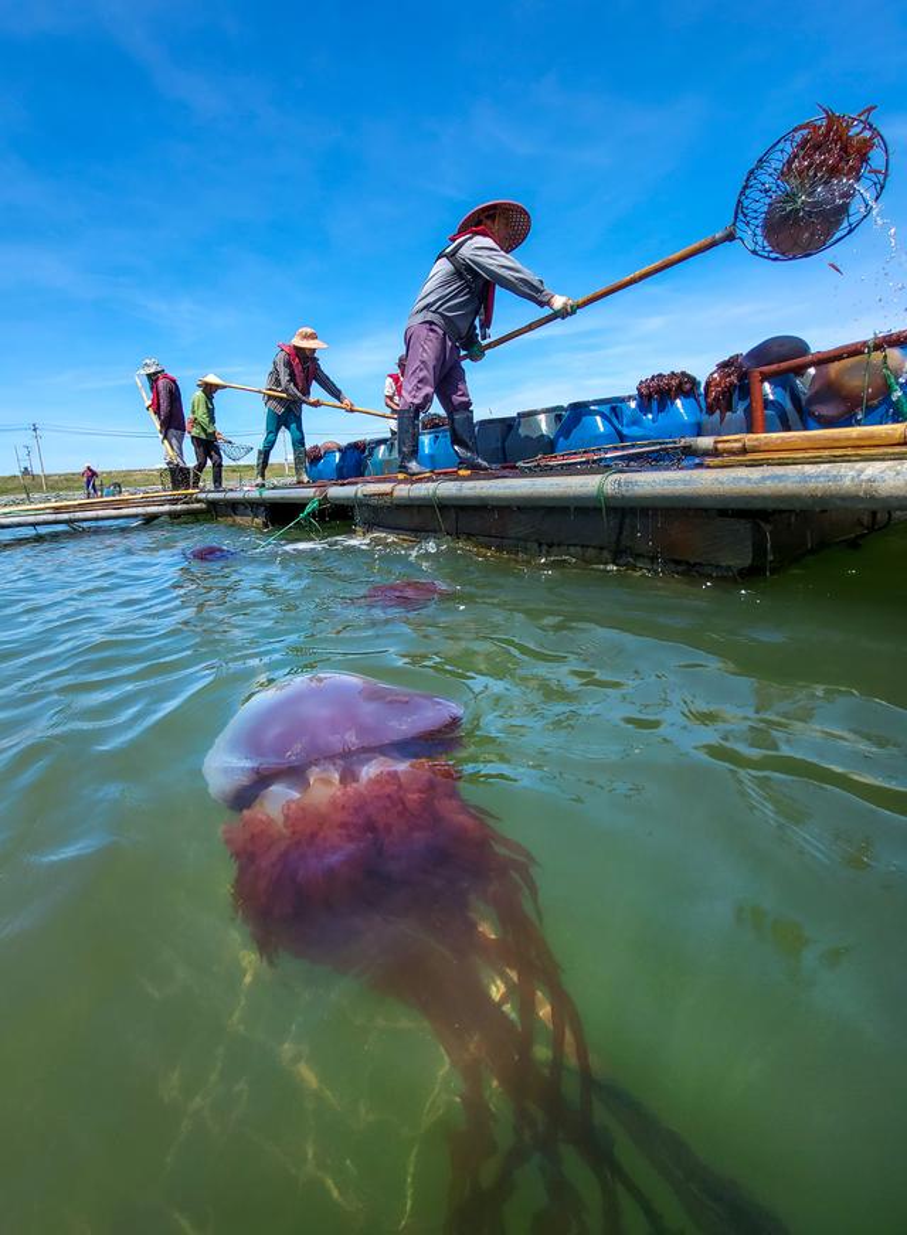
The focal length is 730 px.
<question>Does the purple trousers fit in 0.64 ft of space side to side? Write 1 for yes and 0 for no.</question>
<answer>0</answer>
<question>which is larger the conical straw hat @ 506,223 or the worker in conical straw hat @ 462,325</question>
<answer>the worker in conical straw hat</answer>
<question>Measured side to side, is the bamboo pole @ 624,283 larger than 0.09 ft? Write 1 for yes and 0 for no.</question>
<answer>1</answer>
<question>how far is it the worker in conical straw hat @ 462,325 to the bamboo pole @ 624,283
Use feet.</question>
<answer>3.2 ft</answer>
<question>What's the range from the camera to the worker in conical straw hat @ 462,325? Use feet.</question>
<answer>14.4 ft</answer>
